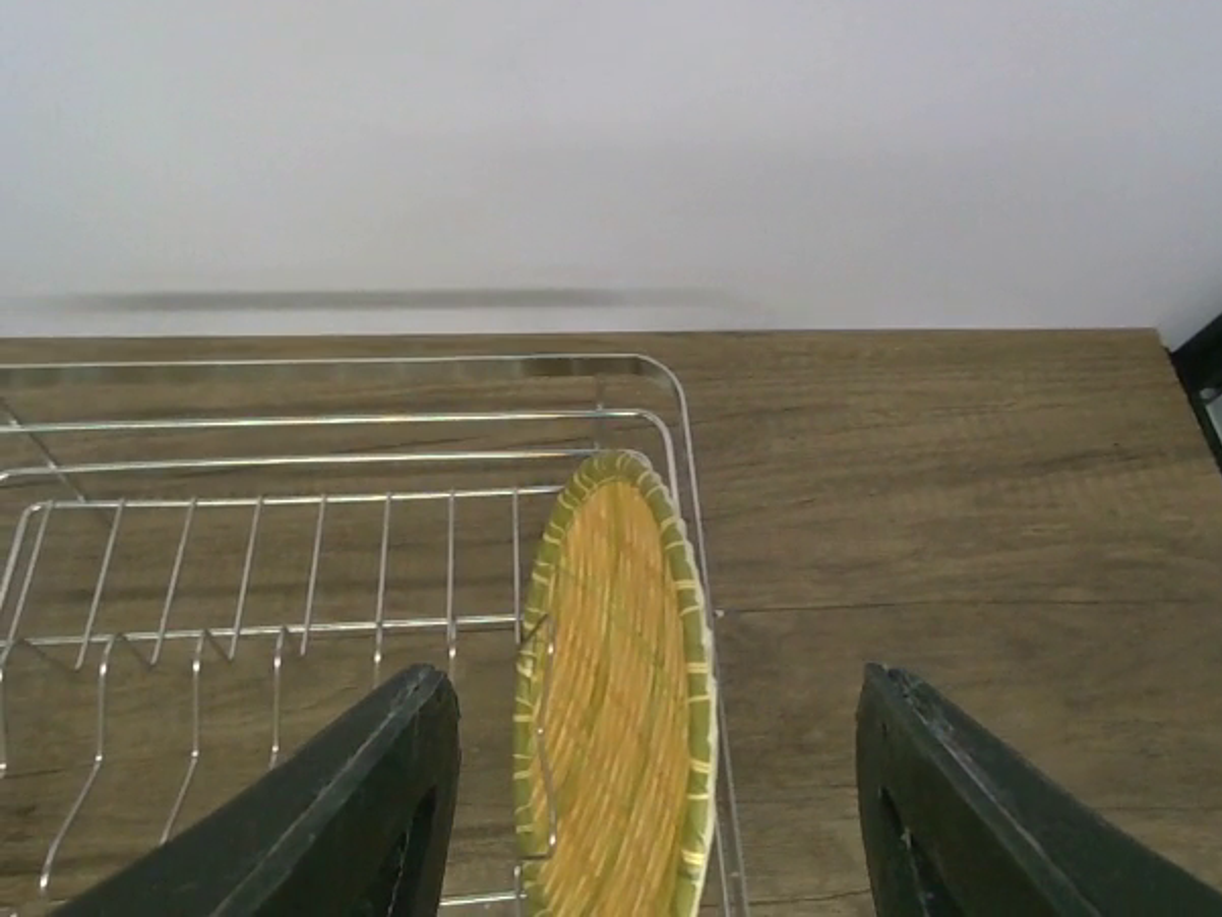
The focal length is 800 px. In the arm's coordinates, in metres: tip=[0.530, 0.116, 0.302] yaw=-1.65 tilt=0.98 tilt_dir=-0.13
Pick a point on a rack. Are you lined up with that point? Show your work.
Rack: at (247, 531)
Going straight down, the gripper lands at: (600, 851)
Offset right in the picture ≈ -0.178 m
Offset up in the picture ≈ 0.135 m
Picture right, in the arm's axes = (cos(yaw), sin(yaw)) = (cos(-1.65), sin(-1.65)) = (-0.079, -0.997)
Picture up, in the arm's axes = (-sin(yaw), cos(yaw)) = (0.997, -0.079)
Move = offset right · picture right + offset up · picture up = -0.178 · (-0.079, -0.997) + 0.135 · (0.997, -0.079) = (0.149, 0.167) m
Target = tip + move = (0.530, 0.116) + (0.149, 0.167) = (0.679, 0.283) m
Length of the move = √(0.149² + 0.167²) = 0.224 m
Lined up (within 0.02 m)? 0.224 ≥ 0.02, so no
